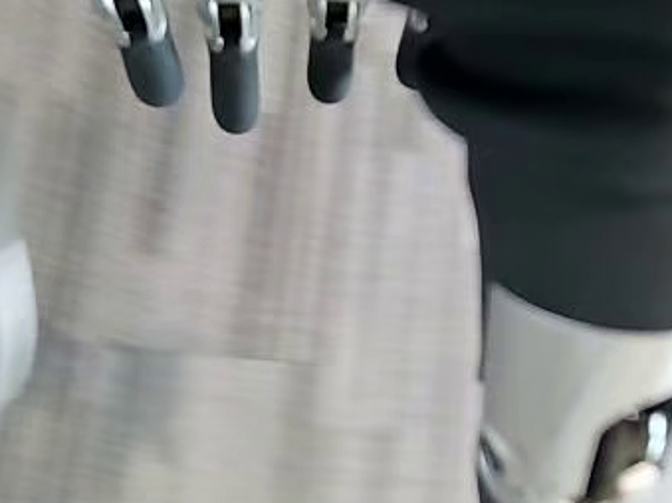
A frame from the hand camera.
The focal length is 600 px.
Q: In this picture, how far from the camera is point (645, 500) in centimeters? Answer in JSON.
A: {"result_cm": 89.4}
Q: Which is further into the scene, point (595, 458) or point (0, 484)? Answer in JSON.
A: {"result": "point (0, 484)"}
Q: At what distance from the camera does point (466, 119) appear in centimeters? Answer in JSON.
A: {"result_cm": 7.0}
